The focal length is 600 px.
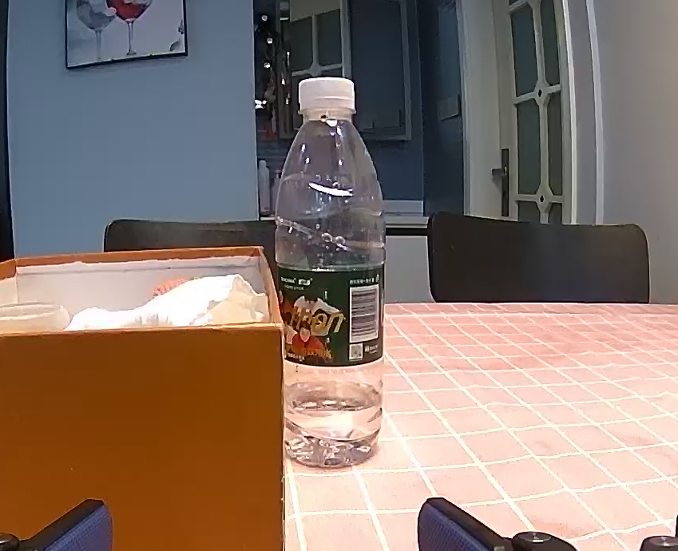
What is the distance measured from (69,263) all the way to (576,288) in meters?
0.769

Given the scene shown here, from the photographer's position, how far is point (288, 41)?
8.057ft

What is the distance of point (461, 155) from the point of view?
2210 mm

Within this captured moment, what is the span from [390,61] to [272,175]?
2.478ft

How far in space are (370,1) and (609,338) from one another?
2257mm

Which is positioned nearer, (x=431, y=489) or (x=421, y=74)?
(x=431, y=489)

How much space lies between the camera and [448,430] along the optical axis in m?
0.391

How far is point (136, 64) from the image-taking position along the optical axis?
74.28 inches

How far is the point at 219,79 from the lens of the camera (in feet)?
6.386

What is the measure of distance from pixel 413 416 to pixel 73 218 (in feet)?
5.999

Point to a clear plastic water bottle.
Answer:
(330, 279)

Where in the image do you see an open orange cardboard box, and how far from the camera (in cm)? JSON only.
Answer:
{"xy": [45, 439], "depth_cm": 17.2}

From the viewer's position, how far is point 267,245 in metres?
0.854

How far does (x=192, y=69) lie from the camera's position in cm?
192.3

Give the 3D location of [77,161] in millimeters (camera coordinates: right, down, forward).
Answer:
(-891, -421, 1905)

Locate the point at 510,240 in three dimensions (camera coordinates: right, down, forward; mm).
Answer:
(277, -61, 933)

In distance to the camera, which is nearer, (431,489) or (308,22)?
(431,489)

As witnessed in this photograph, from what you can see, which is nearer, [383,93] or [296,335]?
[296,335]

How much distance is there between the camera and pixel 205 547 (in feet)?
0.620
